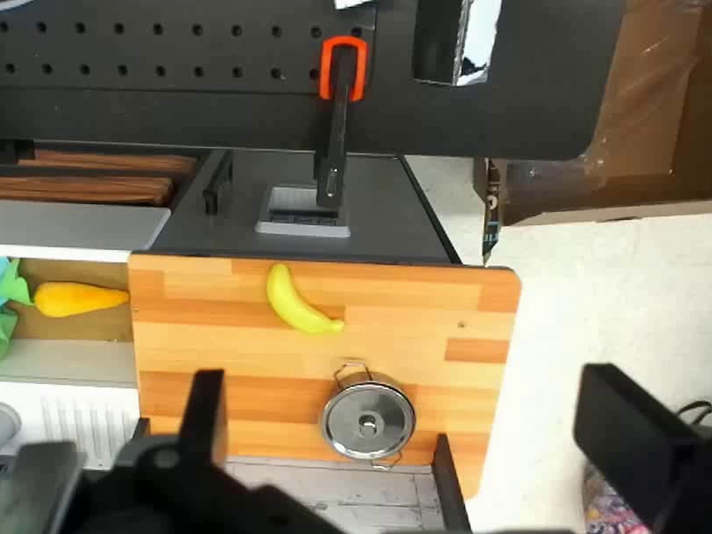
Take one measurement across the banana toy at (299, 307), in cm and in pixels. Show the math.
Real size ~ 7.8 cm
Edge pixels: (268, 277), (324, 332)
Size in pixels = sqrt((324 - 268)**2 + (332 - 277)**2) = 78 px
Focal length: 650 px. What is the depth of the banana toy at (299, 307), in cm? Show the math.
Depth = focal length * real size / size in pixels = 650 * 7.8 / 78 = 65.0 cm
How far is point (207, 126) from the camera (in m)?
0.45
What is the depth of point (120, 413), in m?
0.74
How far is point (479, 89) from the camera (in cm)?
43.1
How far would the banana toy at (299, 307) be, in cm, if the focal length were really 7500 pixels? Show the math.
Depth = focal length * real size / size in pixels = 7500 * 7.8 / 78 = 750.0 cm
